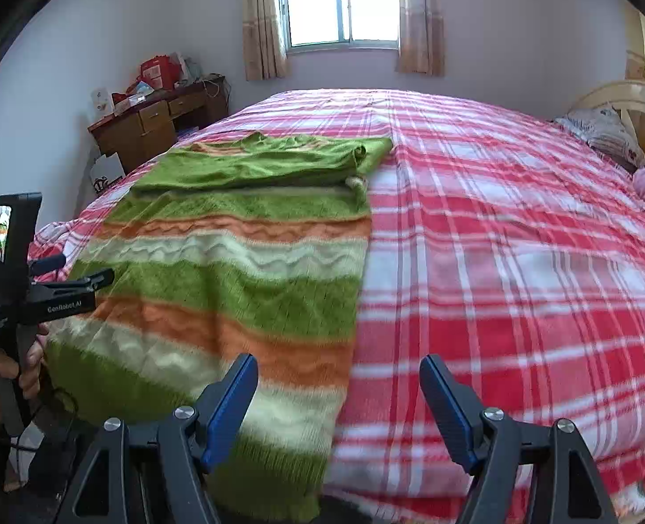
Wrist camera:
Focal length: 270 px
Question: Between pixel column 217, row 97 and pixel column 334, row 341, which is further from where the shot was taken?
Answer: Pixel column 217, row 97 sits farther back.

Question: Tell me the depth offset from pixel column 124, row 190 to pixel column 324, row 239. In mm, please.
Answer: Roughly -187 mm.

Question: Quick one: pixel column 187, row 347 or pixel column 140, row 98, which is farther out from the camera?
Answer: pixel column 140, row 98

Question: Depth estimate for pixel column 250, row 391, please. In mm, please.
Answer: Close to 99 mm.

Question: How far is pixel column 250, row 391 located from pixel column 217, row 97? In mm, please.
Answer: It comes to 2586 mm.

